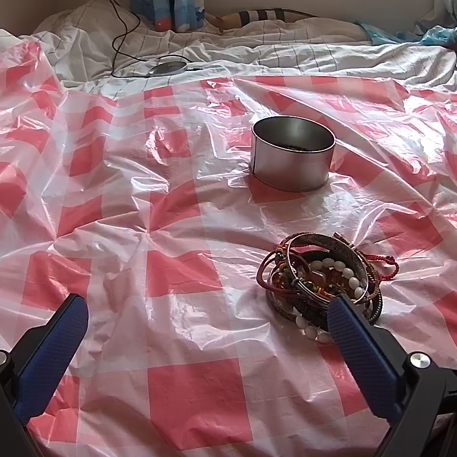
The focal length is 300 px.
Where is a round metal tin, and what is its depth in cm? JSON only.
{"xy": [292, 153], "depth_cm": 28.8}
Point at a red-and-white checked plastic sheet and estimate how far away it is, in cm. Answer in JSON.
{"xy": [159, 207], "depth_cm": 31.3}
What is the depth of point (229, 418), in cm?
13.9
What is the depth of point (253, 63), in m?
0.737
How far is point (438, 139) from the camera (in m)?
0.366
